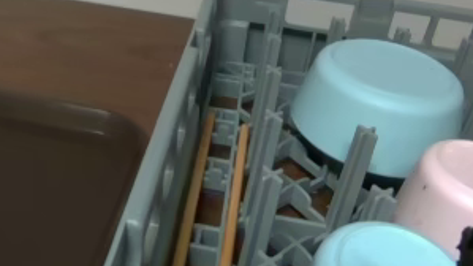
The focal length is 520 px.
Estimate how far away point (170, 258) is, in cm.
27.5
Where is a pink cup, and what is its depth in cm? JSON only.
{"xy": [472, 187], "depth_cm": 22.3}
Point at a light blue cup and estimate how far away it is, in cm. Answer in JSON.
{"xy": [377, 84], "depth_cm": 32.4}
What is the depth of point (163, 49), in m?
0.551
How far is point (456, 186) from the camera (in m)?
0.224
